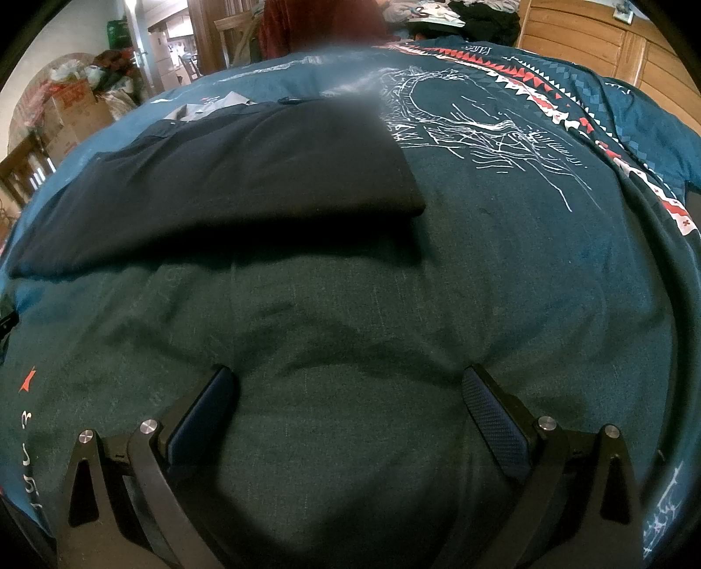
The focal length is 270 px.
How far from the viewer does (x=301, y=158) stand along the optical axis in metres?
0.14

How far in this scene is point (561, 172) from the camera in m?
0.13

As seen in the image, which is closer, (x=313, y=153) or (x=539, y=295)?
(x=539, y=295)

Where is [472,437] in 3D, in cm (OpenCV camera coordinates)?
(4.3, 5.1, 7.7)

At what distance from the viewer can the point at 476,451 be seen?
0.241 feet

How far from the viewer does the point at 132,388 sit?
0.09 m

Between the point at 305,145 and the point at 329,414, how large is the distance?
0.481 feet

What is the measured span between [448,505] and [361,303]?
0.08m

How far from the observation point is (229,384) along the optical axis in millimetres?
91

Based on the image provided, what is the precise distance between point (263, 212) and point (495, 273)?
0.11 meters

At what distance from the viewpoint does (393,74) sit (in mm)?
280

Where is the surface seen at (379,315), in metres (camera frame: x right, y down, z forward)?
(0.011, 0.008, 0.101)

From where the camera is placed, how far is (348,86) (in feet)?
0.96

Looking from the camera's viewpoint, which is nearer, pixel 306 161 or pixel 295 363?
pixel 295 363

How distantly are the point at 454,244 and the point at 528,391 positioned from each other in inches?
2.85

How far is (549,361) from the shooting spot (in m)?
0.08

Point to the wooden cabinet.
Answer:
[604, 48]

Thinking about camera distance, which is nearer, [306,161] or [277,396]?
[277,396]
